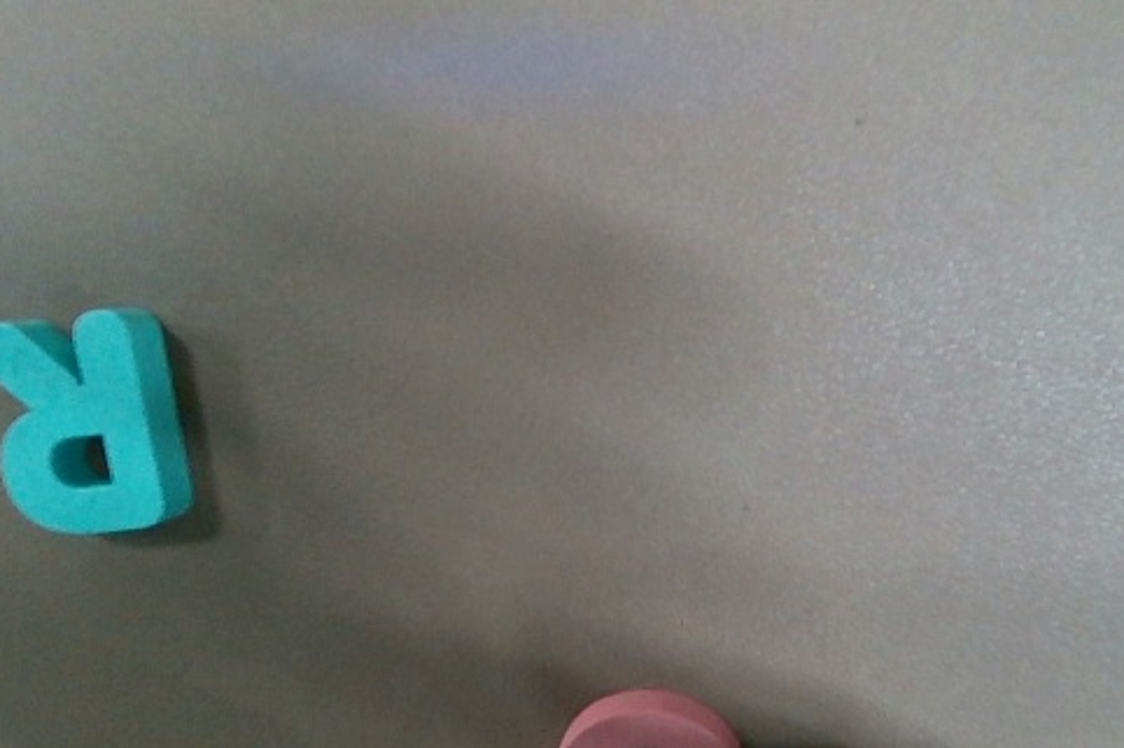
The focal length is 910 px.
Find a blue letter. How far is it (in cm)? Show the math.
Position in the image: (96, 390)
Endpoints: (66, 337), (104, 531)
Apparent size = √((104 - 66)² + (531 - 337)²) = 198 px
Actual size ≈ 3.1 cm
Depth = focal length · actual size / apparent size = 910 · 3.1 / 198 = 14.2 cm
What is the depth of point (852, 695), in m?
0.15
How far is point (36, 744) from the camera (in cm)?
15.6
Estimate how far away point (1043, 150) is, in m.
0.14
